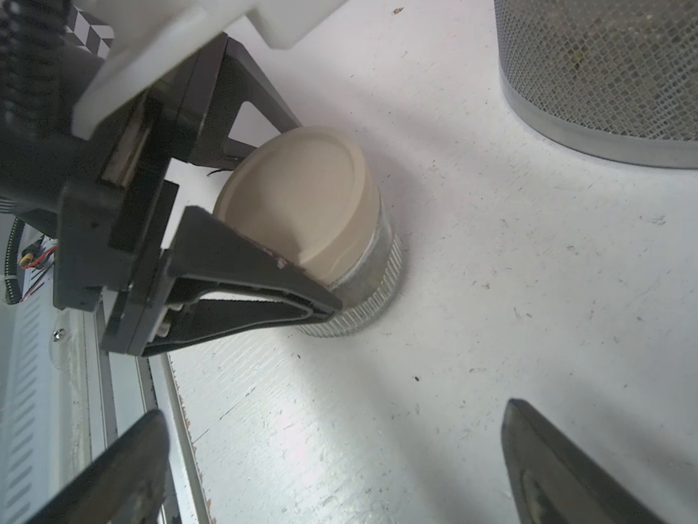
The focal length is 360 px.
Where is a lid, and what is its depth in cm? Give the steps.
Pixel: (298, 197)
Opposite edges: (248, 156), (373, 234)
Apparent size = √((373 − 248)² + (234 − 156)²) = 147 px
Physical size ≈ 7.1 cm
Depth = focal length × physical size / apparent size = 360 × 7.1 / 147 = 17.4 cm
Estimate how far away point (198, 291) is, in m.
0.127
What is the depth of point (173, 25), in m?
0.088
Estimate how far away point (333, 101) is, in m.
0.313
